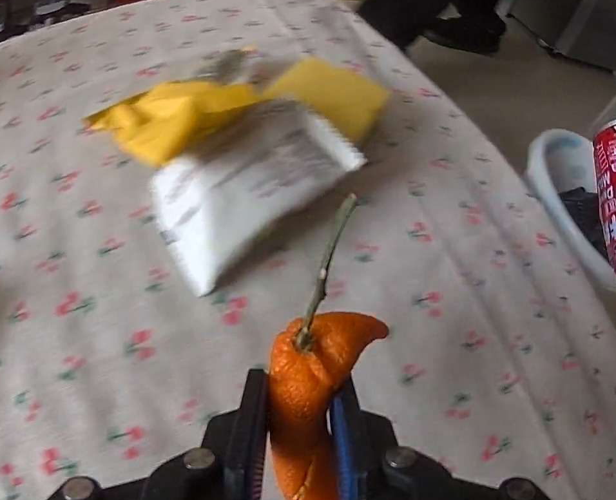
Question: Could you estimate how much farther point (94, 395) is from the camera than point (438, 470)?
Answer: Point (94, 395) sits 8.0 cm further back.

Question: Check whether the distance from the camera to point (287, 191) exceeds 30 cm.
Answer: Nope.

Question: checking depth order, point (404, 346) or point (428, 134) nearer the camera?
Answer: Point (404, 346) is closest.

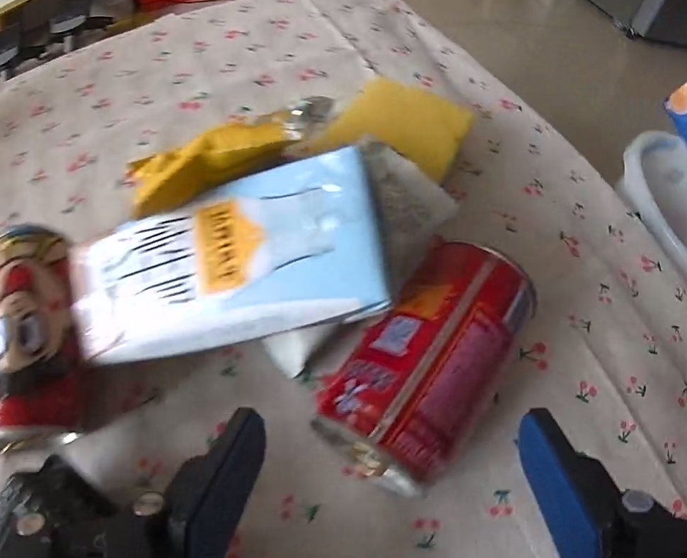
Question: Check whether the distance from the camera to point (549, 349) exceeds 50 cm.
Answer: Nope.

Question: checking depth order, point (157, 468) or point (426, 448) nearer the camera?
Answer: Point (426, 448) is closest.

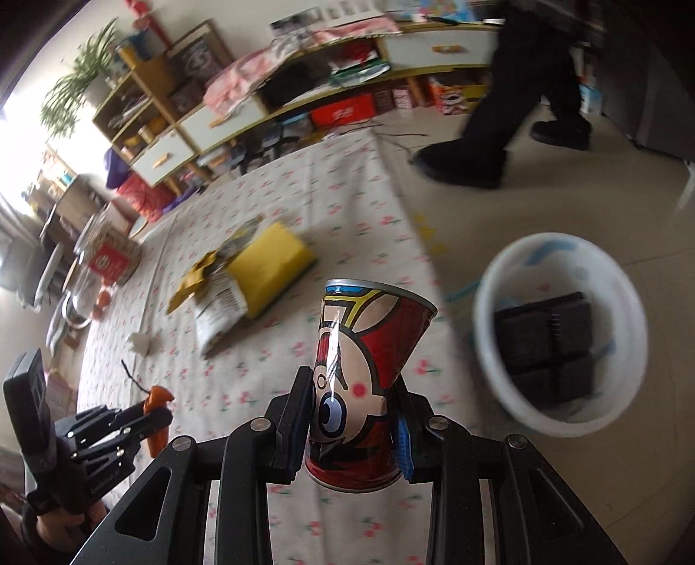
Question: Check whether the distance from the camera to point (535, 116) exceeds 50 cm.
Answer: Yep.

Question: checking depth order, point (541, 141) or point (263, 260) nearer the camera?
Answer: Point (263, 260) is closest.

